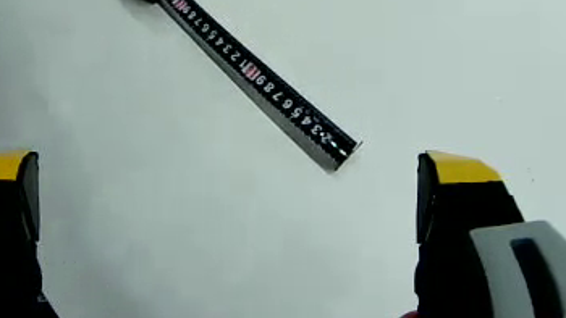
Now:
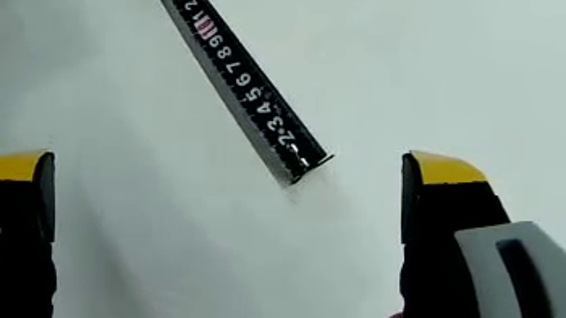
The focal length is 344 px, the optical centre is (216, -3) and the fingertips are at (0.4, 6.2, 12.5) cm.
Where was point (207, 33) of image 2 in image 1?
[253, 75]
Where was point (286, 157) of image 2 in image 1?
[330, 151]
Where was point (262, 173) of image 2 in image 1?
[312, 167]
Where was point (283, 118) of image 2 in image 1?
[322, 125]
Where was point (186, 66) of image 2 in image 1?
[240, 102]
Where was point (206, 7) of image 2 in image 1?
[248, 56]
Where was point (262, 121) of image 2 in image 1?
[307, 130]
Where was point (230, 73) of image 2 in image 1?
[277, 101]
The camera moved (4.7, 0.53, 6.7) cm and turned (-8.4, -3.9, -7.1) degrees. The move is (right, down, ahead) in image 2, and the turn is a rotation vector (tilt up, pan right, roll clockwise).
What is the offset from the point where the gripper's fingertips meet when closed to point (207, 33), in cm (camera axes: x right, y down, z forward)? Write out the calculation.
Same point in image 1: (253, 75)
Lens distortion: small
Without the rotation = (253, 75) rotated by (8.4, 3.9, 7.1) degrees = (269, 29)
Shift in x = 269 − 207 = 62 px
Pixels from centre = 269 − 216 = 53 px
Depth = (focal length × move right − pixels from centre × move ahead) / shift = (344 × 4.7 − 53 × 6.7) / 62 = (1616.8 − 355.1) / 62 = 1261.7 / 62 = 20.4 cm
Right of the camera = (x − centre x) × depth / focal length = (207 − 216) × 20.4 / 344 = -0.5 cm
Down from the camera = (y − centre y) × depth / focal length = (33 − (-3)) × 20.4 / 344 = 2.1 cm
Offset = (right, down, depth) − fingertips = (-0.5, 2.1, 20.4) − (0.4, 6.2, 12.5) = (-0.9, -4.1, 7.9) cm
Is that point where the fingertips would close? no
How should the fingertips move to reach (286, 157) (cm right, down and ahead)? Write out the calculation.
Same point in image 1: (330, 151)
Lens distortion: too large to triangulate
Estimated depth ≈ 15.5 cm
Right of the camera ≈ 3.5 cm
Down from the camera ≈ 7.9 cm
Offset = (right, down, depth) − fingertips = (3.5, 7.9, 15.5) − (0.4, 6.2, 12.5) = (3.1, 1.7, 3.0) cm
Is that point where the fingertips would close? no
